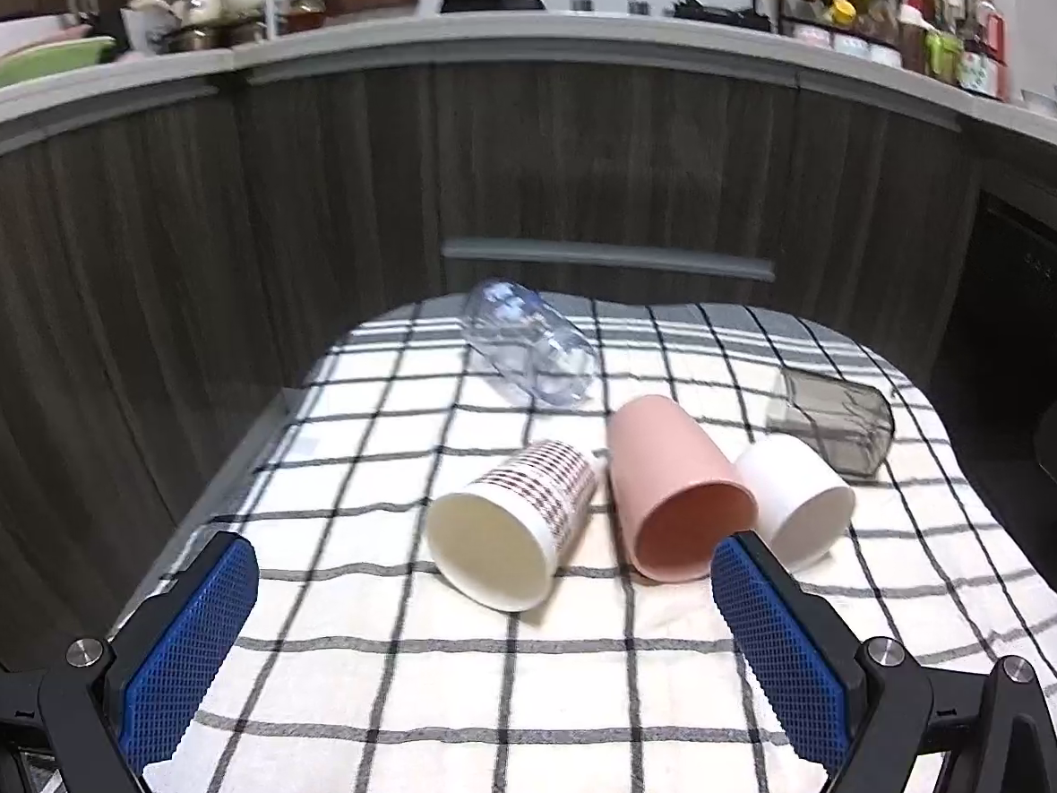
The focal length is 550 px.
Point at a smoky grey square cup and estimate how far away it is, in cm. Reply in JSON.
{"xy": [835, 419], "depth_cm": 32.5}
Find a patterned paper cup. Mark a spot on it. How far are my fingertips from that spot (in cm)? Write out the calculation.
Where the fingertips would meet: pixel (483, 524), depth ~ 13.1 cm
Patterned paper cup: pixel (511, 521), depth ~ 24.3 cm
Ahead = object depth - fingertip depth = 24.3 - 13.1 = 11.2 cm
Right of the fingertips ~ 1.3 cm
Down from the fingertips ~ 2.9 cm
Total distance = sqrt(ahead**2 + right**2 + down**2) = sqrt(11.2**2 + 1.3**2 + 2.9**2) = 11.6 cm
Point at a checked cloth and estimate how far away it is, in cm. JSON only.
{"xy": [457, 738], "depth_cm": 20.7}
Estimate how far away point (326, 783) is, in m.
0.183
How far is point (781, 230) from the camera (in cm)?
80.3
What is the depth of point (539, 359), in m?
0.403
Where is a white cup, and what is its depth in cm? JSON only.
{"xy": [801, 500], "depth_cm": 24.6}
